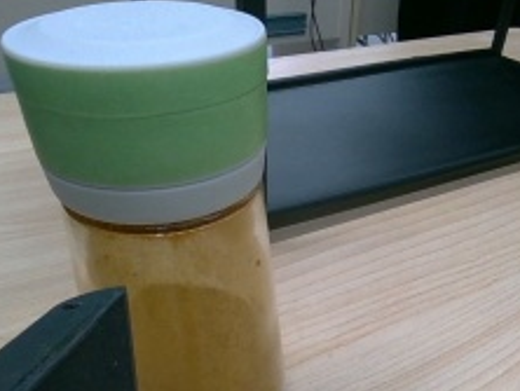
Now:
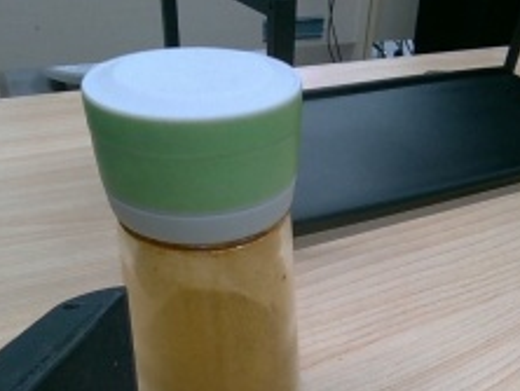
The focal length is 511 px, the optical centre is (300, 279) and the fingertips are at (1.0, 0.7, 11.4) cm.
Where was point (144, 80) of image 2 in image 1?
[75, 30]
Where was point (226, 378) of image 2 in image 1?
[197, 380]
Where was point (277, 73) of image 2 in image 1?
[234, 21]
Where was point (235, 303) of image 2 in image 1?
[202, 293]
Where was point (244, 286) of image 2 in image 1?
[212, 273]
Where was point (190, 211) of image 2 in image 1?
[138, 184]
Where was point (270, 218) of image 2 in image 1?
[237, 192]
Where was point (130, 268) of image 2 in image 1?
[78, 257]
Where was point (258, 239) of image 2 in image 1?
[225, 218]
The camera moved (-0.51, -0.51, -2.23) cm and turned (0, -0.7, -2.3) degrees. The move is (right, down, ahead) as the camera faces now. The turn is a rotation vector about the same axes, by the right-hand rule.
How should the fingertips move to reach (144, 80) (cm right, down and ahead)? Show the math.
In image 1: (75, 30)
Lens distortion: small
Corrected for the turn = (75, 30) rotated by (0, 0.7, 2.3) degrees = (93, 23)
Shift in y = 23 - 80 = -57 px
Pixels from centre = 23 - 279 = -256 px
Depth = (focal length * move down - pixels from centre * move ahead) / shift = (511 * (-0.51) - (-256) * (-2.23)) / (-57) = (-260.61 - 570.88) / (-57) = -831.49 / (-57) = 14.6 cm
Right of the camera = (x - centre x) * depth / focal length = (144 - 300) * 14.6 / 511 = -4.5 cm
Down from the camera = (y - centre y) * depth / focal length = (80 - 279) * 14.6 / 511 = -5.7 cm
From the fingertips = (right, down, depth) - fingertips = (-4.5, -5.7, 14.6) - (1.0, 0.7, 11.4) = (-5.5, -6.4, 3.2) cm
If I closed now, would that point be between the fingertips? no
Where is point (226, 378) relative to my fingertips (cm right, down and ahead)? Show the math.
In image 1: (197, 380)
Lens distortion: small
Corrected for the turn = (197, 380) rotated by (0, 0.7, 2.3) degrees = (200, 376)
Shift in x = 200 - 226 = -26 px
Pixels from centre = 200 - 300 = -100 px
Depth = (focal length * move right - pixels from centre * move ahead) / shift = (511 * (-0.51) - (-100) * (-2.23)) / (-26) = (-260.61 - 223) / (-26) = -483.61 / (-26) = 18.6 cm
Right of the camera = (x - centre x) * depth / focal length = (226 - 300) * 18.6 / 511 = -2.7 cm
Down from the camera = (y - centre y) * depth / focal length = (378 - 279) * 18.6 / 511 = 3.6 cm
From the fingertips = (right, down, depth) - fingertips = (-2.7, 3.6, 18.6) - (1.0, 0.7, 11.4) = (-3.7, 2.9, 7.2) cm
If I closed now, would that point be between the fingertips? no
